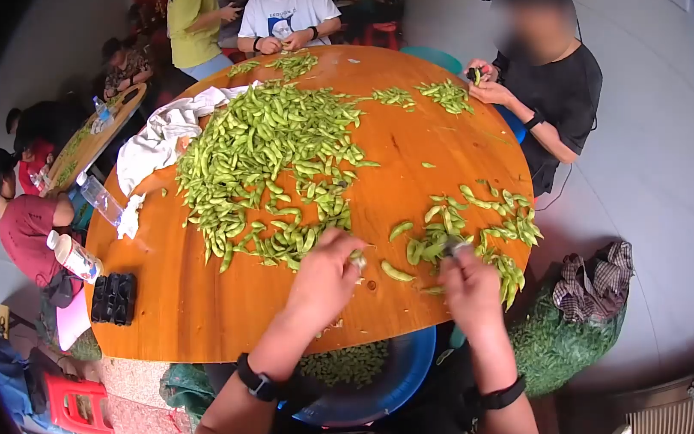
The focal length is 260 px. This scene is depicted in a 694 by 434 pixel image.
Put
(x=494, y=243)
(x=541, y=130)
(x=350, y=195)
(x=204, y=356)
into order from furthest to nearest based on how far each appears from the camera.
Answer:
(x=541, y=130), (x=350, y=195), (x=494, y=243), (x=204, y=356)

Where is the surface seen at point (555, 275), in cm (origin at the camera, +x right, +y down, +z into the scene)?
(69.2, 19.1, 65.8)

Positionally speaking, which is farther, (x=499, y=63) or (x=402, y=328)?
(x=499, y=63)

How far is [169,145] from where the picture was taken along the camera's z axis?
0.57 m

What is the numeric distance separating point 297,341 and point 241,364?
0.09m

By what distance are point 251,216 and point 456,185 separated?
0.40 metres

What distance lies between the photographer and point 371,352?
0.60 meters

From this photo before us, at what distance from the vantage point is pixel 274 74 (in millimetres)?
820

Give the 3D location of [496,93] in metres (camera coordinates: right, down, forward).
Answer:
(0.414, -0.357, 0.597)

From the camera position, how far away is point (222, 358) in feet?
1.09

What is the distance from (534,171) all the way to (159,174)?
1169 millimetres

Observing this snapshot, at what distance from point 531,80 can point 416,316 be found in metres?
0.78

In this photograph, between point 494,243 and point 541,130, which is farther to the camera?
point 541,130

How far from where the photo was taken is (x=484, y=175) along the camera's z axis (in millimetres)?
492

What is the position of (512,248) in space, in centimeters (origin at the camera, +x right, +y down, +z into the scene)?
(29.1, 5.4, 39.6)

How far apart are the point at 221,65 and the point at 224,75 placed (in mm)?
525

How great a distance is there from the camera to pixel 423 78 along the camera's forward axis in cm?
74.3

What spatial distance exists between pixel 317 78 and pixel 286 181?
18.14 inches

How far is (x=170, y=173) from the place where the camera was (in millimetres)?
597

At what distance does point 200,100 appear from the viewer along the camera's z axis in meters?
0.69

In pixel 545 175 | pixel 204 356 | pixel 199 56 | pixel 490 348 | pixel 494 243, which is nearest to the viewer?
pixel 490 348

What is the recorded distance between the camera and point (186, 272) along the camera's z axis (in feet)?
1.37
